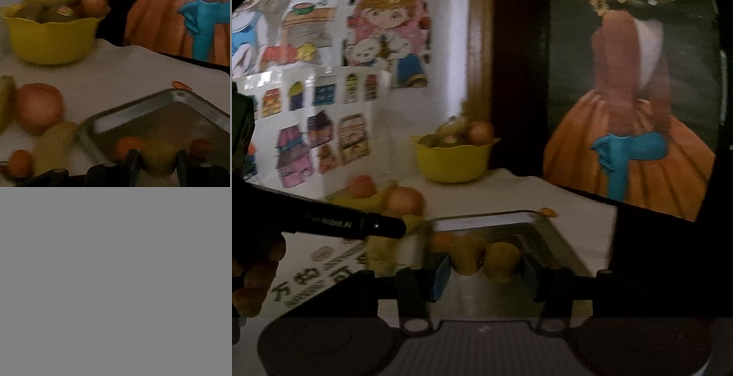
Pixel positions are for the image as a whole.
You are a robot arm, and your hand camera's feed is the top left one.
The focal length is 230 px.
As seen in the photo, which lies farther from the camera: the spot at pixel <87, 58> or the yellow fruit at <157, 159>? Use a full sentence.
Depth comparison of the spot at pixel <87, 58> and the yellow fruit at <157, 159>: the farther is the spot at pixel <87, 58>.
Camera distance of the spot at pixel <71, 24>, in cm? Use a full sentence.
The spot at pixel <71, 24> appears at a camera distance of 36.3 centimetres.
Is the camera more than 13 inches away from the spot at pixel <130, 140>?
No.
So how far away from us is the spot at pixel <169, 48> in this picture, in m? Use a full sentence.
In this image, the depth of the spot at pixel <169, 48> is roughly 0.791 metres.
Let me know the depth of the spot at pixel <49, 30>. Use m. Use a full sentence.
From where the picture was taken, the spot at pixel <49, 30> is about 0.359 metres away.
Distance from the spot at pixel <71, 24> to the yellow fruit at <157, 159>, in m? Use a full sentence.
The actual distance between the yellow fruit at <157, 159> and the spot at pixel <71, 24> is close to 0.289 metres.
